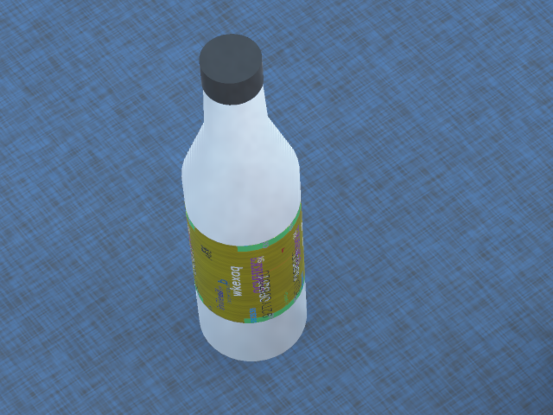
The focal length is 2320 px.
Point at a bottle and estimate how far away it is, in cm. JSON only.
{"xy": [244, 211], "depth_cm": 116.0}
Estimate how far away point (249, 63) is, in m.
1.10
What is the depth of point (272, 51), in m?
1.40
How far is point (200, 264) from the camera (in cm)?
121.7
